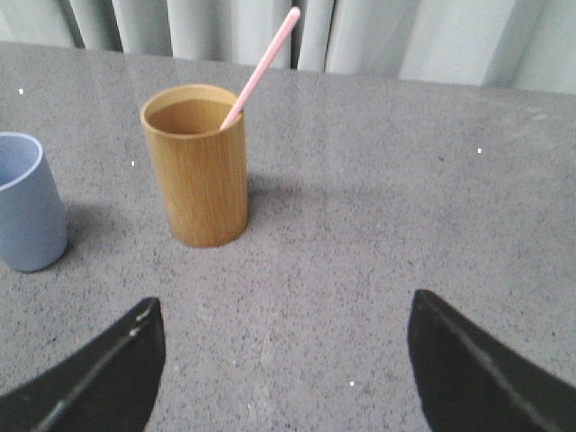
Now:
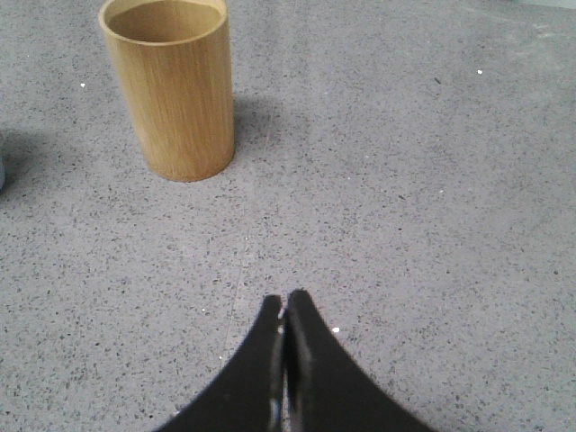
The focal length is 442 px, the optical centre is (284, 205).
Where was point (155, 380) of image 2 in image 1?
[191, 425]
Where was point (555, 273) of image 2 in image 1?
[553, 334]
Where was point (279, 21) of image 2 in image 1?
[300, 107]
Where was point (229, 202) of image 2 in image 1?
[257, 266]
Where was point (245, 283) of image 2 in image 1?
[270, 339]
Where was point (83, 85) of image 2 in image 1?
[133, 163]
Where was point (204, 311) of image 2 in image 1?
[234, 363]
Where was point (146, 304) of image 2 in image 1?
[184, 356]
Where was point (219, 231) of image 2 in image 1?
[247, 291]
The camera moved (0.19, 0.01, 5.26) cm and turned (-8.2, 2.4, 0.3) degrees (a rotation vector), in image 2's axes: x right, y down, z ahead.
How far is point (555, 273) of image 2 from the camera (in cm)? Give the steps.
Same point in image 1: (553, 334)
Lens distortion: small
With the camera's turn undone = (553, 334) rotated by (8.2, -2.4, -0.3) degrees = (521, 264)
Disparity in x = 521 - 555 = -34 px
Pixels from centre = 521 - 284 = 237 px
Depth = (focal length × move right - pixels from centre × move ahead) / disparity = (442 × 0.19 - 237 × 5.26) / (-34) = (83.98 - 1246.62) / (-34) = -1162.64 / (-34) = 34.2 cm
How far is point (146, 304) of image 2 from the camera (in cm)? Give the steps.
Same point in image 1: (184, 356)
Lens distortion: small
With the camera's turn undone = (184, 356) rotated by (8.2, -2.4, -0.3) degrees = (169, 290)
Disparity in x = 169 - 146 = 23 px
Pixels from centre = 169 - 284 = -115 px
Depth = (focal length × move right - pixels from centre × move ahead) / disparity = (442 × 0.19 - (-115) × 5.26) / 23 = (83.98 - (-604.9)) / 23 = 688.88 / 23 = 30.0 cm
